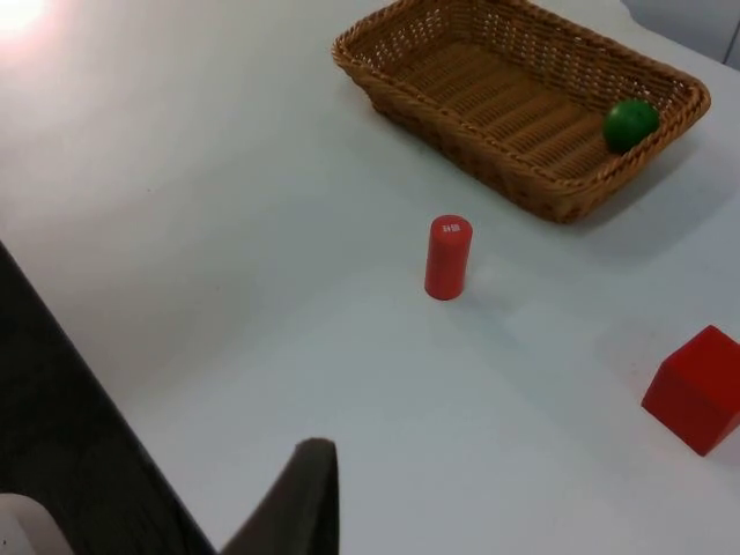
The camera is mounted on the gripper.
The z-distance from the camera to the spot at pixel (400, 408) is 45.1cm.
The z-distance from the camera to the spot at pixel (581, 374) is 47.1cm.
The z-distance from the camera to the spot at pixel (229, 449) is 43.1cm.
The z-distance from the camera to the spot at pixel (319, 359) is 47.7cm.
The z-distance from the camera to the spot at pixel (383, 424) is 44.3cm.
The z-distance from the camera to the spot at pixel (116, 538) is 116.9cm.
